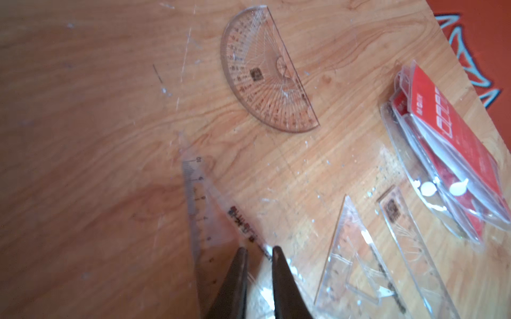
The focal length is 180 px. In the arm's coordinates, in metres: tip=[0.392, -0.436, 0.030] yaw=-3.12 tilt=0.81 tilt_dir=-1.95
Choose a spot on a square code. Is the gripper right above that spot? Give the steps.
Square code: pixel (392, 209)
Going straight down, the gripper lands at: (253, 252)
Error right in the image ≈ 0.123 m
Error up in the image ≈ 0.020 m
Image right, in the arm's axes = (cos(yaw), sin(yaw)) = (cos(-3.12), sin(-3.12)) = (-1.000, -0.022)
Image up, in the arm's axes = (-sin(yaw), cos(yaw)) = (0.022, -1.000)
Move = error right · image right + error up · image up = 0.123 · (-1.000, -0.022) + 0.020 · (0.022, -1.000) = (-0.123, -0.023) m
New position = tip + move = (0.392, -0.436) + (-0.123, -0.023) = (0.269, -0.459) m
Distance to move = √((-0.123)² + (-0.023)²) = 0.125 m
Lined up (within 0.02 m)? 0.125 ≥ 0.02, so no
